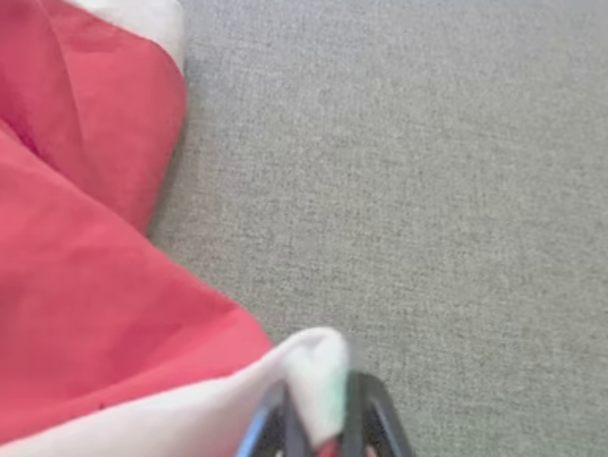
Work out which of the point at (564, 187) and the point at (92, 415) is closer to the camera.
The point at (92, 415)
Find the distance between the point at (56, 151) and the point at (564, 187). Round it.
0.16 m
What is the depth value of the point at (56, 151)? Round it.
0.19 m
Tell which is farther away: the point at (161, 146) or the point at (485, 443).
The point at (161, 146)
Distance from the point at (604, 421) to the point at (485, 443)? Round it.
0.03 m
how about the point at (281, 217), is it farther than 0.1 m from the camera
Yes
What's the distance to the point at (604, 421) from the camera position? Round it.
0.19 m
